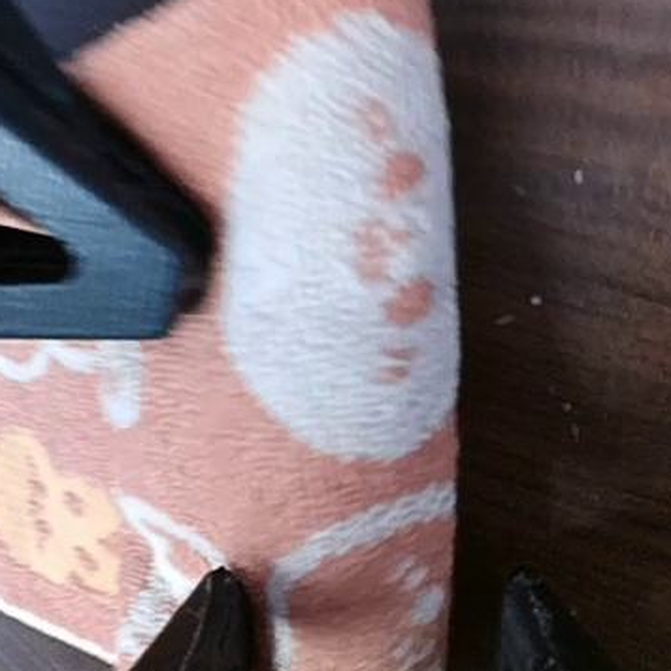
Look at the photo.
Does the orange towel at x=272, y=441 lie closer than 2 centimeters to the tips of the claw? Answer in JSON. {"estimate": false}
